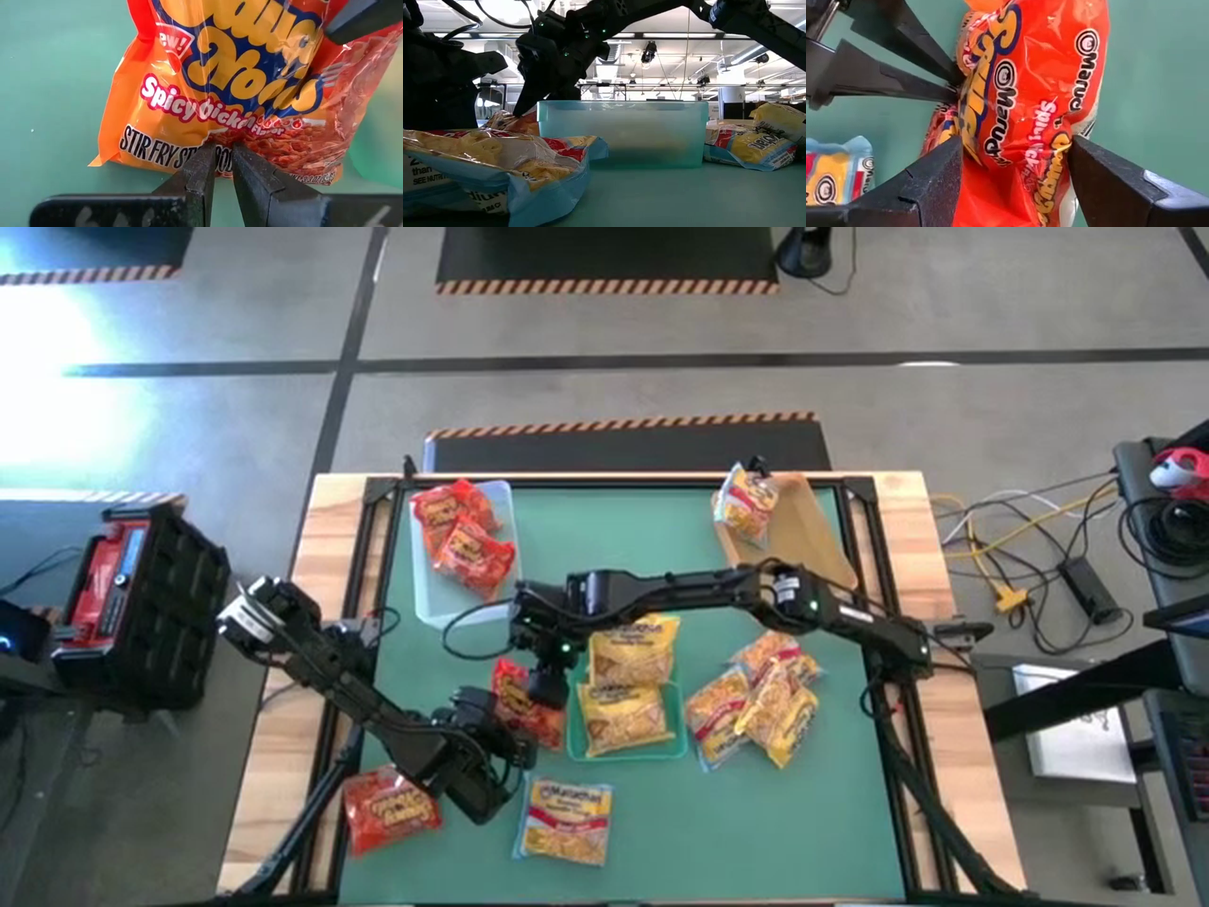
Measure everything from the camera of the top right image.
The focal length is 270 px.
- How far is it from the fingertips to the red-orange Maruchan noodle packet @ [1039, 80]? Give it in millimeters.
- 30 mm
